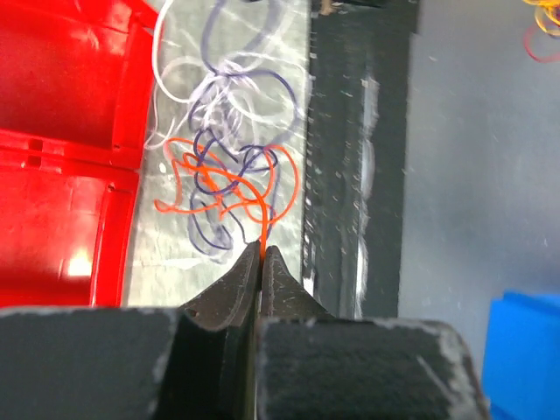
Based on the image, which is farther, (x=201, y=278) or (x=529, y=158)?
(x=529, y=158)

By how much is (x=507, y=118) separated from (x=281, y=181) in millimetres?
303

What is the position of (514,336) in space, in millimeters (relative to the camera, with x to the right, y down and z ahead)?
(283, 150, 408)

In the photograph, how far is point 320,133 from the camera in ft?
1.128

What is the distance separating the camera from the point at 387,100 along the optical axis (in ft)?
1.184

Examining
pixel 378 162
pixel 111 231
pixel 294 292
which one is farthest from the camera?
pixel 378 162

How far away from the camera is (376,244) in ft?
1.224

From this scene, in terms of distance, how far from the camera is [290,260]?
1.140ft

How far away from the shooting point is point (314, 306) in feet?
0.273

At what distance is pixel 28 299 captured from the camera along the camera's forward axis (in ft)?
0.860

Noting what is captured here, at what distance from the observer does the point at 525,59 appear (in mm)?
418

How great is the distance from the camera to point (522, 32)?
0.413m

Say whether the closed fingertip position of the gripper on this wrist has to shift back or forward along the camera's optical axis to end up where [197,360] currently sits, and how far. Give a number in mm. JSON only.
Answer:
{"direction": "back", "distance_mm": 104}

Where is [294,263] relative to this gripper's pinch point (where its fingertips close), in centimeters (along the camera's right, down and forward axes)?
(2.2, 3.5, 20.0)

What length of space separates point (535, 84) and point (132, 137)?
478mm

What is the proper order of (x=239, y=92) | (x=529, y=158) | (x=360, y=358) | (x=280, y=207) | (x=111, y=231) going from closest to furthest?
(x=360, y=358), (x=111, y=231), (x=239, y=92), (x=280, y=207), (x=529, y=158)

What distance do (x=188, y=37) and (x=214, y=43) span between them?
2.3cm

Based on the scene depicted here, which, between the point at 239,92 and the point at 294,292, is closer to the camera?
the point at 294,292

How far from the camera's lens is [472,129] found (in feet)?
1.323

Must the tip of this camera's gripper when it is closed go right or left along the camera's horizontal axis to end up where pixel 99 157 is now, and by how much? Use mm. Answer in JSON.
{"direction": "left", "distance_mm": 114}

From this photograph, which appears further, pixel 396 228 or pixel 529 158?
pixel 529 158

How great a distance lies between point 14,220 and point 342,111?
12.01 inches

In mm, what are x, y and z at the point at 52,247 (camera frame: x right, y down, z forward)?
(-184, 28, 276)

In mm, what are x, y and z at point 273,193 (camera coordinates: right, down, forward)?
(-5, -18, 335)

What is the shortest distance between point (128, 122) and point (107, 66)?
2.61 inches

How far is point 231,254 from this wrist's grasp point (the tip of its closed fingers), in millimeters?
184
